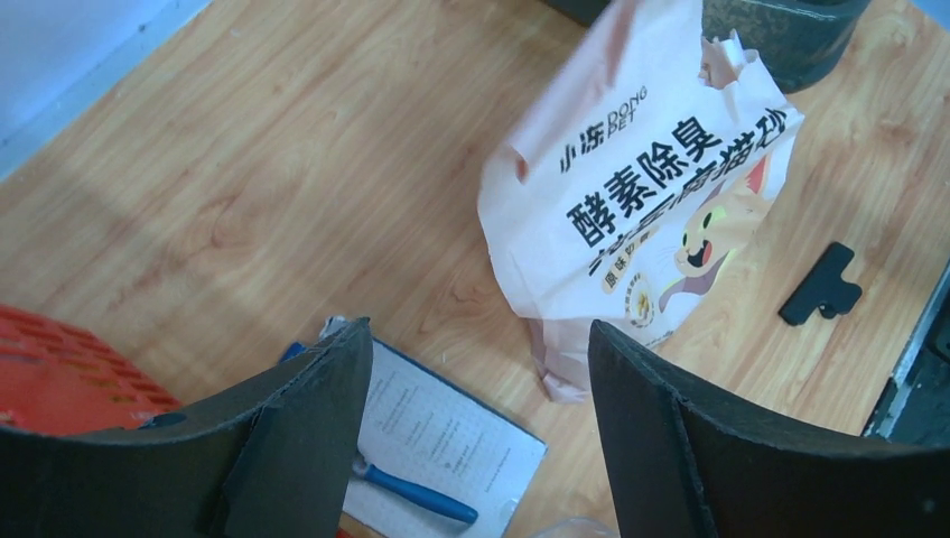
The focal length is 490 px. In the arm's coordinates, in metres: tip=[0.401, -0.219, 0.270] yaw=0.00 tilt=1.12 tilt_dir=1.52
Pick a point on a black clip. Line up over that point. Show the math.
Black clip: pixel (826, 294)
Where the gripper would land: (446, 363)
Gap right in the image ≈ 0.353 m
Gap up in the image ≈ 0.068 m
Image right, in the arm's axes = (cos(yaw), sin(yaw)) = (cos(0.00), sin(0.00)) = (1.000, 0.000)
Image up, in the arm's axes = (-sin(yaw), cos(yaw)) = (0.000, 1.000)
Move = gap right * image right + gap up * image up = 0.353 * (1.000, 0.000) + 0.068 * (0.000, 1.000) = (0.353, 0.068) m
New position = tip + move = (0.401, -0.219) + (0.353, 0.068) = (0.754, -0.151) m
Length of the move = sqrt(0.353^2 + 0.068^2) = 0.359 m
Already lined up (within 0.02 m)? 0.359 >= 0.02, so no
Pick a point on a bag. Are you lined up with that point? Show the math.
Bag: pixel (634, 170)
Where the gripper would land: (446, 363)
Gap right in the image ≈ 0.089 m
Gap up in the image ≈ 0.093 m
Image right, in the arm's axes = (cos(yaw), sin(yaw)) = (cos(0.00), sin(0.00)) = (1.000, 0.000)
Image up, in the arm's axes = (-sin(yaw), cos(yaw)) = (0.000, 1.000)
Move = gap right * image right + gap up * image up = 0.089 * (1.000, 0.000) + 0.093 * (0.000, 1.000) = (0.089, 0.093) m
New position = tip + move = (0.401, -0.219) + (0.089, 0.093) = (0.490, -0.126) m
Length of the move = sqrt(0.089^2 + 0.093^2) = 0.129 m
Lined up (within 0.02 m)? 0.129 >= 0.02, so no
